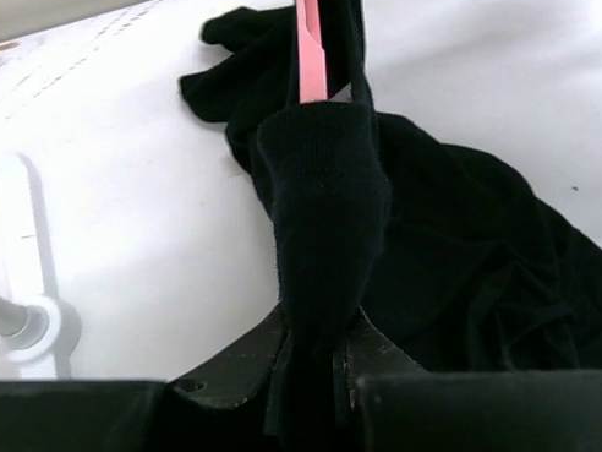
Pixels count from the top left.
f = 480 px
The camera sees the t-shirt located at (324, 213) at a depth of 4.1in.
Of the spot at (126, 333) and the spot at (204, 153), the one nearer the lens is the spot at (126, 333).
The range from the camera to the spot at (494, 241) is 13.8in.
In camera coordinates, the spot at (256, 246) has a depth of 16.7in.
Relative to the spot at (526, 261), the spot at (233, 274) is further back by 2.7in.
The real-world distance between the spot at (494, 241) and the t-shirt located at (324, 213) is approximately 11.1in.
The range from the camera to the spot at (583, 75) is 18.1in.
